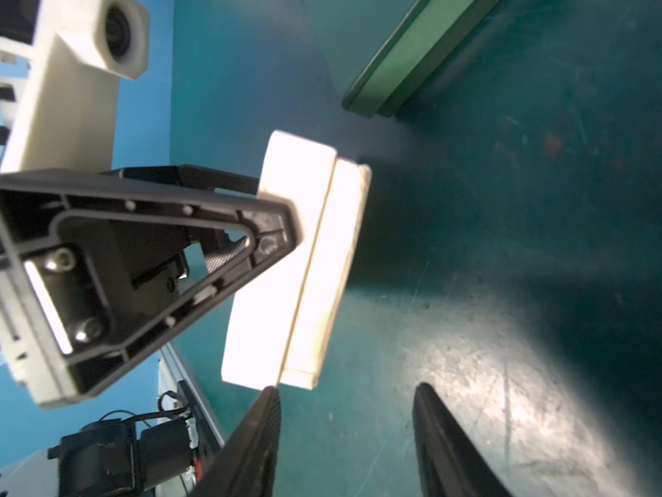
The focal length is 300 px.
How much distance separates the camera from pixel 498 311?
117 mm

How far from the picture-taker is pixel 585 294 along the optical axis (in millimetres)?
96

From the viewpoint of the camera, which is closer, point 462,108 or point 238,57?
point 462,108

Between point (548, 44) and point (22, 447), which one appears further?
point (22, 447)

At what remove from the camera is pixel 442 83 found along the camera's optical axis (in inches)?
5.31

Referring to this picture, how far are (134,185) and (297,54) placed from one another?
0.606ft

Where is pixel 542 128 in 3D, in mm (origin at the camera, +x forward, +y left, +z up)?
(104, -76, 41)

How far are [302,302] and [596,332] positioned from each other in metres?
0.098

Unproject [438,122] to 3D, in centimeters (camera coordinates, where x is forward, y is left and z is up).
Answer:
(13.6, -5.0, 5.5)

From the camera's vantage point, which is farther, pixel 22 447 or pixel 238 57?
pixel 22 447

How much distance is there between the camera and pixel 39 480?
12.00 inches

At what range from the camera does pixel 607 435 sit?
0.092 metres

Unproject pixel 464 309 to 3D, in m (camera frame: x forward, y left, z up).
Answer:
(0.128, -0.058, -0.024)

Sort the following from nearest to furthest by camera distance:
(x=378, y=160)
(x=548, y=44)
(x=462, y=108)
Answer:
(x=548, y=44) < (x=462, y=108) < (x=378, y=160)

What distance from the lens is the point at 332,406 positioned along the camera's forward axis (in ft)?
0.647

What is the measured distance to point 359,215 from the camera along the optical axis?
0.109 metres

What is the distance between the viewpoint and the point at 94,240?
9.5 centimetres

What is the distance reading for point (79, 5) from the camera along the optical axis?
10.9 cm

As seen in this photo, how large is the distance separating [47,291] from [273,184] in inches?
2.72

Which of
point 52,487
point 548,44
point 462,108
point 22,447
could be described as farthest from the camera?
point 22,447

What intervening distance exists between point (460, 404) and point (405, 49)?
141 mm

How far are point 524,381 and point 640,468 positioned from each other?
0.110 feet

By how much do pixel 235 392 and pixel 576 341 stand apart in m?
0.314
